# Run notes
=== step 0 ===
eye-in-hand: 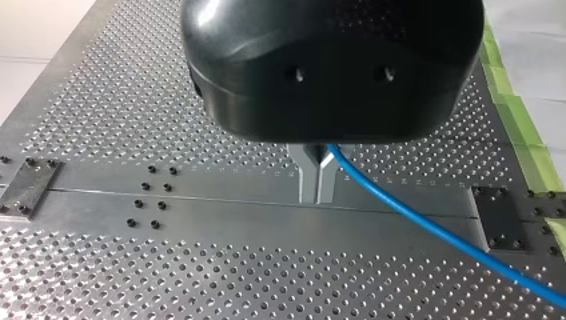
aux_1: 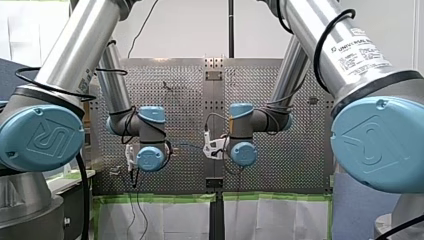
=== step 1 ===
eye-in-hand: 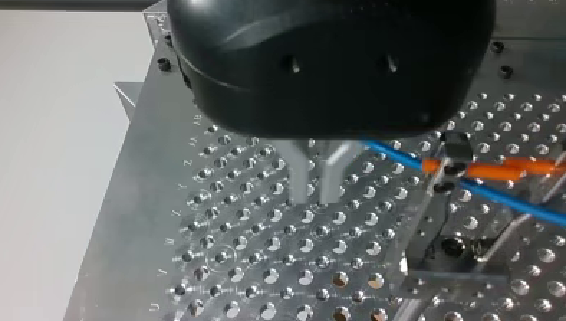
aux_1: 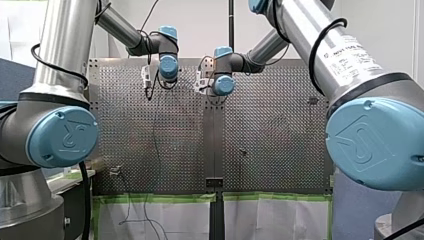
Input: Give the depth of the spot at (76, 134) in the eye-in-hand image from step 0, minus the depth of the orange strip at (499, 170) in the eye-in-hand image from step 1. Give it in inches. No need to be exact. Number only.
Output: 21
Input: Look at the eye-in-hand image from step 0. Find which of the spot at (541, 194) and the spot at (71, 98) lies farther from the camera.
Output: spot at (71, 98)
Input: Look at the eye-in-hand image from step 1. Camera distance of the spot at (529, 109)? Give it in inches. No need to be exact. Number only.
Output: 13
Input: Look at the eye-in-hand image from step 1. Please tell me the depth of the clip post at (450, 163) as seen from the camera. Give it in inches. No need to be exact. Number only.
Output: 4
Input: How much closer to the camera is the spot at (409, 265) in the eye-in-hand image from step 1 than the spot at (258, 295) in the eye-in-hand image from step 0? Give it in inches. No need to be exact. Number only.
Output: 13
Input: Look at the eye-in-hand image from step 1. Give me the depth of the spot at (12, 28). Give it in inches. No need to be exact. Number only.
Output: 21
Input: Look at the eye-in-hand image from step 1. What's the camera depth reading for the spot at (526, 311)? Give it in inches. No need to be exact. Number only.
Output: 9
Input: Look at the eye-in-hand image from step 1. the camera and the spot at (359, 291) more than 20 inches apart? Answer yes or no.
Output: no
